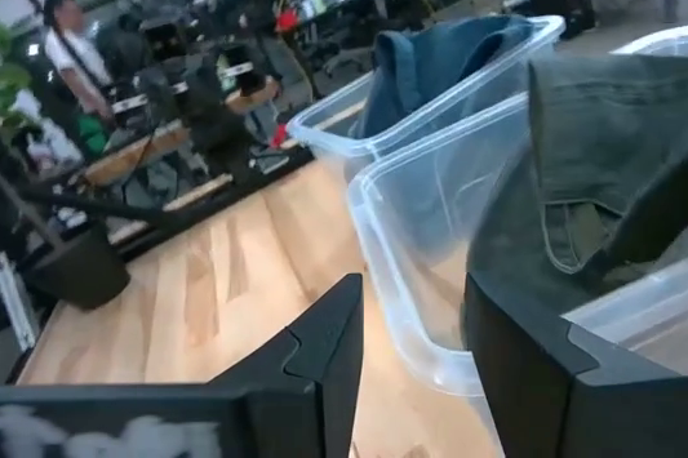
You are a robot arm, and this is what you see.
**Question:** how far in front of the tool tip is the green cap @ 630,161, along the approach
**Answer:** around 15.7 cm

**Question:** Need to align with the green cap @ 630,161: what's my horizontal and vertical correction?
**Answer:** right by 14.0 cm; up by 0.1 cm

